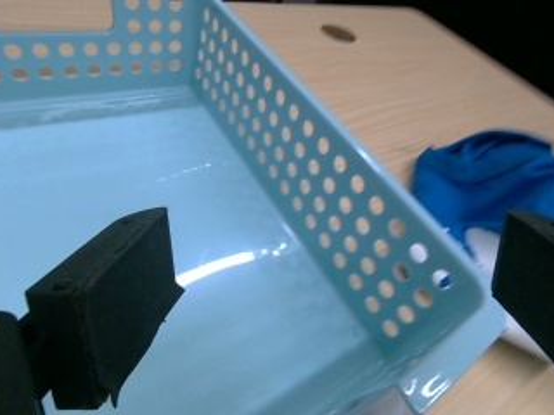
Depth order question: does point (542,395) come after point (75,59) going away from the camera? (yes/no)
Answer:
No.
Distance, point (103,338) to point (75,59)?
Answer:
26.2 centimetres.
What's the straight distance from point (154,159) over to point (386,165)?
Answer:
18.9 centimetres.
